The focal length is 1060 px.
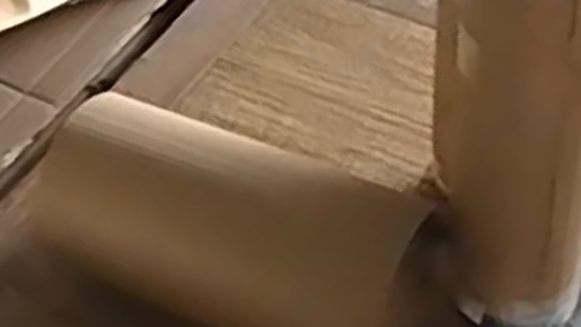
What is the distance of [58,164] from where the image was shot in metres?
0.961

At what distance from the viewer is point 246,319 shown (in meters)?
0.935

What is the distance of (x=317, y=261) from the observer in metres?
0.900

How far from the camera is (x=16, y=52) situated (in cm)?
115.4

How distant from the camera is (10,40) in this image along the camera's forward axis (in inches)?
45.16

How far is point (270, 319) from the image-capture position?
3.034 ft

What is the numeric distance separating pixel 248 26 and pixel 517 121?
532 millimetres

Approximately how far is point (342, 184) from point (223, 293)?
0.488ft

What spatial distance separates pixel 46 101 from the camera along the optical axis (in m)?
1.143

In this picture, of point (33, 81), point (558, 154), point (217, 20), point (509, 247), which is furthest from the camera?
point (217, 20)

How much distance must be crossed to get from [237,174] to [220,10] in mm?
398

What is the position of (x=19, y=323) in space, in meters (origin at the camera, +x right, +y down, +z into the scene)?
(-0.261, 0.154, 1.006)

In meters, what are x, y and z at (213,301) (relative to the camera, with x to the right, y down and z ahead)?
(-0.070, 0.124, 0.946)

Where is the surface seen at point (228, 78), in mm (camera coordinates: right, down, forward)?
(-71, -97, 1217)

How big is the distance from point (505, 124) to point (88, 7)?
56.7cm

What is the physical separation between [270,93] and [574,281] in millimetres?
431

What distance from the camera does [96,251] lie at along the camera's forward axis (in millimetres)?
973

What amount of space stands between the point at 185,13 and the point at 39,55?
20.6 centimetres

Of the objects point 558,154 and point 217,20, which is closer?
point 558,154

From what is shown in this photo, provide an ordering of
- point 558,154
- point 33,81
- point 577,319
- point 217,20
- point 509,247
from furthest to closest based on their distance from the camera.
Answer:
point 217,20 → point 33,81 → point 577,319 → point 509,247 → point 558,154

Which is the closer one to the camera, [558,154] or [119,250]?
[558,154]

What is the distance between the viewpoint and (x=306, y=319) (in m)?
0.903

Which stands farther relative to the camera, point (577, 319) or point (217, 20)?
point (217, 20)
